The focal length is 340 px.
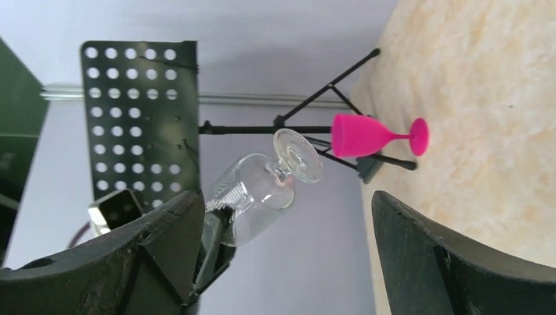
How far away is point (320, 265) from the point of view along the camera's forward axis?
928mm

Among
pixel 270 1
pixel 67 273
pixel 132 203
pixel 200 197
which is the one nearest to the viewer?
pixel 67 273

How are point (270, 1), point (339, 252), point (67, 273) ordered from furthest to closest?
point (339, 252) → point (270, 1) → point (67, 273)

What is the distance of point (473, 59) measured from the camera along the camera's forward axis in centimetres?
48.7

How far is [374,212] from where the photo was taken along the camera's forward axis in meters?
0.14

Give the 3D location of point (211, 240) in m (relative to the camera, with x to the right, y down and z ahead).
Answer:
(-0.059, 0.075, 0.309)

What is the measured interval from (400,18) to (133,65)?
1.964ft

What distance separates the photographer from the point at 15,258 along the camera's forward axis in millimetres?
871

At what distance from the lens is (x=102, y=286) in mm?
72

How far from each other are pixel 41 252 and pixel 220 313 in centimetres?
47.9

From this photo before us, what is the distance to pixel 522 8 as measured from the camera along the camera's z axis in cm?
39.7

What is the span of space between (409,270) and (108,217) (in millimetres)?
355

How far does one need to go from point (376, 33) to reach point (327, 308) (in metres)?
0.73

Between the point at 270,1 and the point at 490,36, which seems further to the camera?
the point at 270,1

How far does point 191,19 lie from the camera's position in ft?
2.62

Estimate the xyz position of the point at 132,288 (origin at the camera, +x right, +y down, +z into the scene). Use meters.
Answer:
(-0.036, 0.032, 0.085)

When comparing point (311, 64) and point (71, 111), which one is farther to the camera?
point (71, 111)

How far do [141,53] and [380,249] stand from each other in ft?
2.42

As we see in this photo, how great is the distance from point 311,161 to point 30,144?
1.86m

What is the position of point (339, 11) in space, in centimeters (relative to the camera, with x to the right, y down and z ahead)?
(14.5, -34.4, 77.6)

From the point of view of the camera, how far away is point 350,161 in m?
1.05

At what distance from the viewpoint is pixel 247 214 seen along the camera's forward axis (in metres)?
0.30

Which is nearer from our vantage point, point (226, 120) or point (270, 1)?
point (270, 1)
